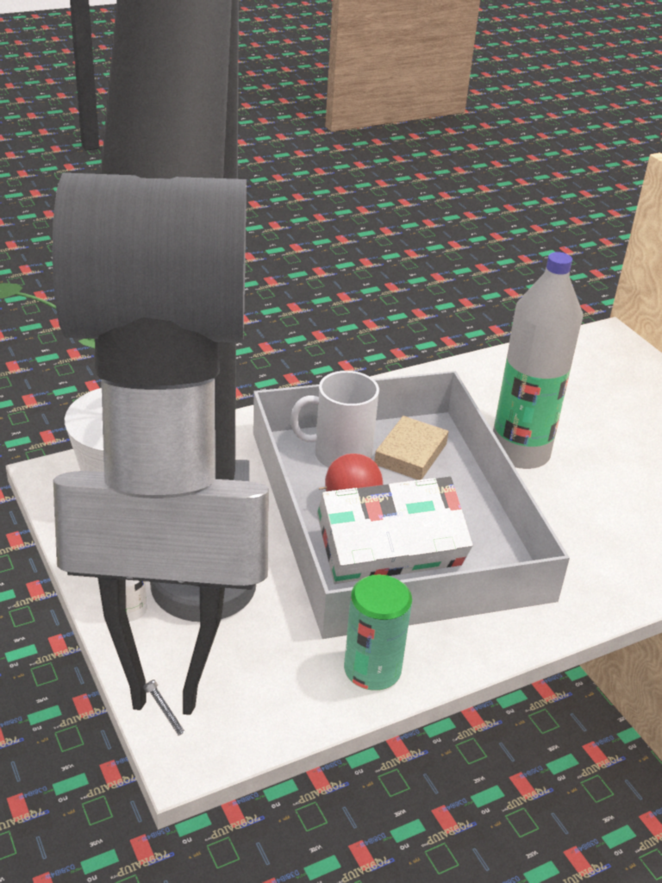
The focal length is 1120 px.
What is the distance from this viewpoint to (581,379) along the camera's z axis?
1.766 meters

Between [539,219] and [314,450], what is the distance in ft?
8.425

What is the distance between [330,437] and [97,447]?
0.325 m

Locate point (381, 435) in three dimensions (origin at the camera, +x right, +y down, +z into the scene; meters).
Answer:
(0.073, -0.008, 1.614)

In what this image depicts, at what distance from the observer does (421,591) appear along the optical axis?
1.296 meters

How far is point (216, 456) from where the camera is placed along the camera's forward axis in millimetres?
1190

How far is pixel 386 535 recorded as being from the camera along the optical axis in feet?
4.446

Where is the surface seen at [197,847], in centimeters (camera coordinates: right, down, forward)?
(-22.8, 69.4, 191.3)

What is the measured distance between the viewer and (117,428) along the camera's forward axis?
2.194ft

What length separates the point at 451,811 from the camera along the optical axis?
6.554ft

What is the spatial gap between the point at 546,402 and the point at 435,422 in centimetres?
19.6

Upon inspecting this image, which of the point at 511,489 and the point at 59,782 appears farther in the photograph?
the point at 59,782

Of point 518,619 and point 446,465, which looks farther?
point 446,465

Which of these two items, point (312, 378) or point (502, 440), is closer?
point (502, 440)

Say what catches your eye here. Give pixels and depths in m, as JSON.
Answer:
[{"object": "mug", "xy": [341, 419], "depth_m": 1.492}, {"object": "bottle", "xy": [538, 366], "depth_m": 1.473}]

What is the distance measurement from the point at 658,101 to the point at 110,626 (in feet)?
15.545

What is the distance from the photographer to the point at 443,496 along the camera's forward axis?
1397mm

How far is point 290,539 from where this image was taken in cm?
141.9
